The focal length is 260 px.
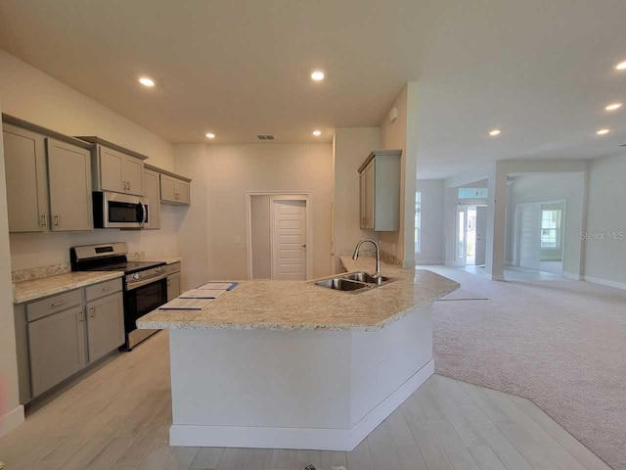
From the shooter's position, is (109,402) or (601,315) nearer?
(109,402)

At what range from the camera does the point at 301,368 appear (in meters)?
1.63

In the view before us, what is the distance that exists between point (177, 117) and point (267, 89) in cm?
159

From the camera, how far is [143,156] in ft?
11.3

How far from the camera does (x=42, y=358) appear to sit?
206 centimetres

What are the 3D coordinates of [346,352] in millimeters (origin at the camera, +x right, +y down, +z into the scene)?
(210, 732, 1619)

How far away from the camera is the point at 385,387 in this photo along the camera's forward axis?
194 centimetres

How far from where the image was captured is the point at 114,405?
6.81ft

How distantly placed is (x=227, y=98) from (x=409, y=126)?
217 centimetres

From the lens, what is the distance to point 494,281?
20.9ft

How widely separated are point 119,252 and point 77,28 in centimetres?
245

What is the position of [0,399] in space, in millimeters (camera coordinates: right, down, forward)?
(-2132, 1124, 1777)

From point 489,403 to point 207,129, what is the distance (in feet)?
15.9

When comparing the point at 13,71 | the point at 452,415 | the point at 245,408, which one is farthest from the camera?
the point at 13,71

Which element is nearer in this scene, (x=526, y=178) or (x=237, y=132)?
(x=237, y=132)

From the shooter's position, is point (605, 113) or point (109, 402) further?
point (605, 113)

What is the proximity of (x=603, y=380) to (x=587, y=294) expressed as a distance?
393 cm

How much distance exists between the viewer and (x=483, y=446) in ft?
5.57

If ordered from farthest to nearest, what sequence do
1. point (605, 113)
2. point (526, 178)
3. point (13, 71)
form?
1. point (526, 178)
2. point (605, 113)
3. point (13, 71)

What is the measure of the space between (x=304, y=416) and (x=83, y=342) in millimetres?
2217

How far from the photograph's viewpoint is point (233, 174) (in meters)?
4.95

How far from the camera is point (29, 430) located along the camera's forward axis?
1.83m

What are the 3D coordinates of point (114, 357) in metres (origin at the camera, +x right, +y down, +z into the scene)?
(-2.16, 1.34, 2.84)
